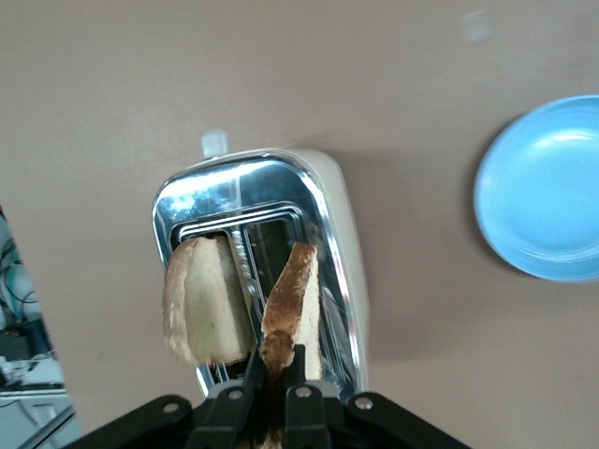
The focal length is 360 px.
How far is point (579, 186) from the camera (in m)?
0.395
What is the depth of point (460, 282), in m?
0.448
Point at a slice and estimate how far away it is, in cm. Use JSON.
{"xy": [207, 325], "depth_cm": 27.5}
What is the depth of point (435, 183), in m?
0.428
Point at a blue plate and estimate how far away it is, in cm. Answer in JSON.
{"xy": [537, 178], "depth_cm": 39.9}
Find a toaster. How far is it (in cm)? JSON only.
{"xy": [269, 198], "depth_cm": 27.8}
